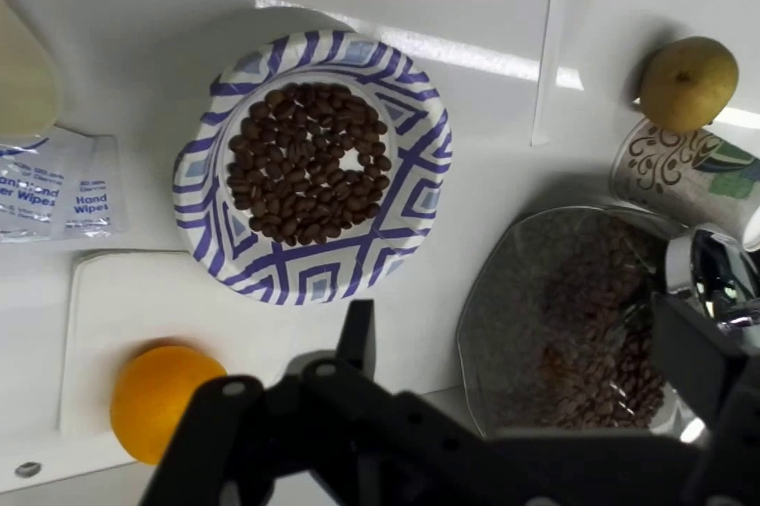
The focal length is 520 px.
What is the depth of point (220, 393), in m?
0.105
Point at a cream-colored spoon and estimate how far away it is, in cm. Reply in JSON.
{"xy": [10, 92], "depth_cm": 20.4}
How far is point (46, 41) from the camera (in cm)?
20.9
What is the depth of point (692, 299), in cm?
30.1
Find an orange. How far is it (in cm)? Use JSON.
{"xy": [158, 380], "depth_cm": 27.6}
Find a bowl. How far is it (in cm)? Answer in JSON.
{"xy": [312, 274], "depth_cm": 30.5}
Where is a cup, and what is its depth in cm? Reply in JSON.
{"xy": [686, 175], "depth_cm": 39.3}
